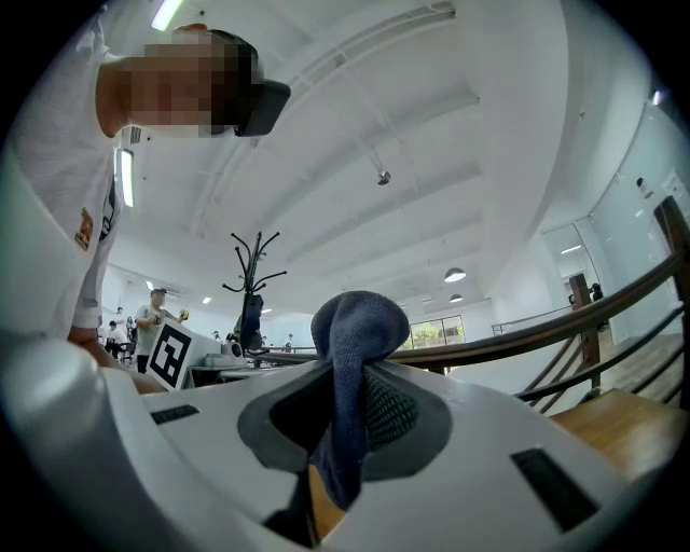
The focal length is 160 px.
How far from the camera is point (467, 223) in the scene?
397.3cm

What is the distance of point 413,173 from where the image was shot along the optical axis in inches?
118.24

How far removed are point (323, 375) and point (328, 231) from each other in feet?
15.101

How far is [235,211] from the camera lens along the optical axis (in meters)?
3.479

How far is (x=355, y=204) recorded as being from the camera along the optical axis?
3718 mm

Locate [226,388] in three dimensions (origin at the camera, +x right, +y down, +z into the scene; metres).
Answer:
(-0.053, 0.049, 0.055)

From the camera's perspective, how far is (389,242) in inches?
187.69

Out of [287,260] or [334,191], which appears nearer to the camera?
[334,191]

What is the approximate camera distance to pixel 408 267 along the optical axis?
5.706 m

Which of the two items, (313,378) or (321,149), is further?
(321,149)

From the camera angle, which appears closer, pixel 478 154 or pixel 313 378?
pixel 313 378

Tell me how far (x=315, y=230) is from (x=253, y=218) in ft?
5.501

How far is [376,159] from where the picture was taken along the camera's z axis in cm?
275.2

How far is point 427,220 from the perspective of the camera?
404.7 centimetres

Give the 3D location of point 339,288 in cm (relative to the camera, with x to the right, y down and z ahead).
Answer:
(-31.2, 43.0, 691.4)

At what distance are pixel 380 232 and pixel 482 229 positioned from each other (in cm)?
325.1

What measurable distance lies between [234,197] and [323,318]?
4427 millimetres
